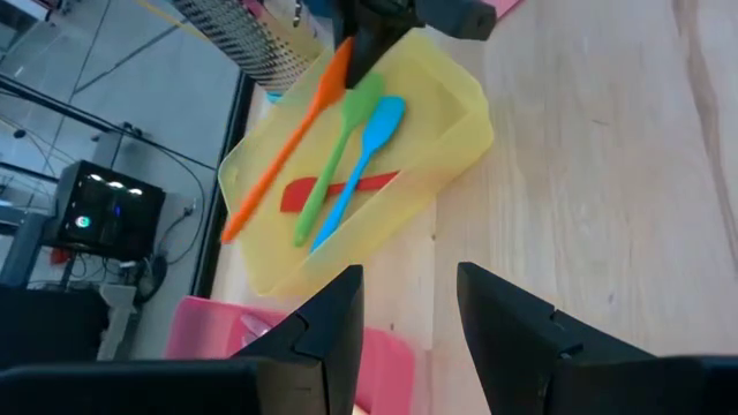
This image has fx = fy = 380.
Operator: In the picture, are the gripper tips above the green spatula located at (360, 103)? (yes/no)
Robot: No.
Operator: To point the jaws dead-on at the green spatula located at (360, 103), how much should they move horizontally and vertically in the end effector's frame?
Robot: Move 2.4cm to the left and 2.8cm up.
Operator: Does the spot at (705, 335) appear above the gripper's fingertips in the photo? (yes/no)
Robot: No.
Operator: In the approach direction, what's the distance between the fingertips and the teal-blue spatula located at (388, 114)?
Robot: The teal-blue spatula located at (388, 114): 29.9cm.
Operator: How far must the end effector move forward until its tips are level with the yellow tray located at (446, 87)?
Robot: About 28.7cm, forward only.
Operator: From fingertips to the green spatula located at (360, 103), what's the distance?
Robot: 31.6cm, roughly.
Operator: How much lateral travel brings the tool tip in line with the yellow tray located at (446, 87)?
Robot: Something like 6.1cm to the right.
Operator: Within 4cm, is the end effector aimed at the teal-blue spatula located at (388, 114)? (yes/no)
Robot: Yes
